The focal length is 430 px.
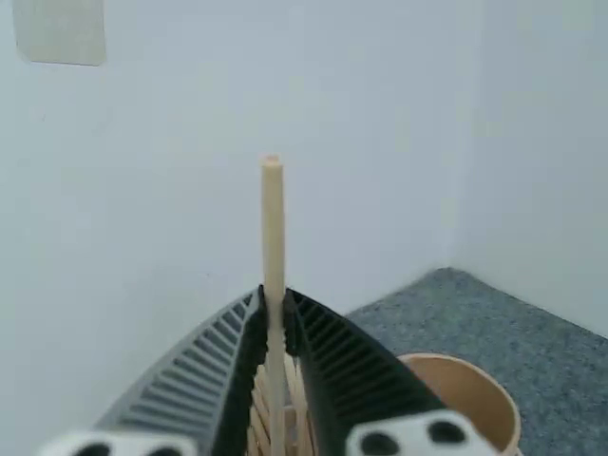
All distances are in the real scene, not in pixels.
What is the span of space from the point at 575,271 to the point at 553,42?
0.281m

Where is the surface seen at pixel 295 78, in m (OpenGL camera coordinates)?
(-0.007, 0.147, -0.422)

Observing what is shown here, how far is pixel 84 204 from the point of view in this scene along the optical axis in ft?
1.117

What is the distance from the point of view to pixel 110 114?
1.086ft

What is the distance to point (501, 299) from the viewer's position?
0.620 meters

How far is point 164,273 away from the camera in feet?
1.318

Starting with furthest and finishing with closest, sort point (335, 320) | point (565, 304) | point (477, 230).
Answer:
point (477, 230) > point (565, 304) > point (335, 320)

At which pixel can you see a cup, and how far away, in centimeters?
(468, 391), 23.2 centimeters

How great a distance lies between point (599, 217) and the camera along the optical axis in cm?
51.0

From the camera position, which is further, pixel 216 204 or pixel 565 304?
pixel 565 304

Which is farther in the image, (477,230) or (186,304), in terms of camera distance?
(477,230)

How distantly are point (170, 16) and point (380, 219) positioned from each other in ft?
1.146

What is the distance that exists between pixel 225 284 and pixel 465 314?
1.109 ft

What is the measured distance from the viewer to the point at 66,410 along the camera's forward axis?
15.11 inches

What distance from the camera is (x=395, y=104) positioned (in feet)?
1.708

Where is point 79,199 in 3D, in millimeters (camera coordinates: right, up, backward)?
(-175, 22, -337)

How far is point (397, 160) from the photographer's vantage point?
55.5 cm

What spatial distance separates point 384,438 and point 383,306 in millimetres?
549
